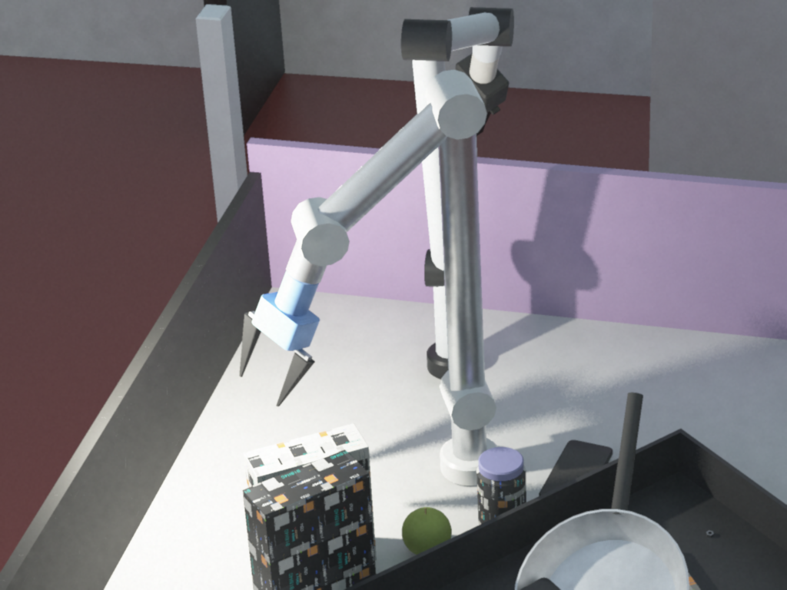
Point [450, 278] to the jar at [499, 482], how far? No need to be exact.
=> approx. 30 cm
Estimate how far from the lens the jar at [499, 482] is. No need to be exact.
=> approx. 299 cm
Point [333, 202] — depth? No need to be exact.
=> approx. 288 cm
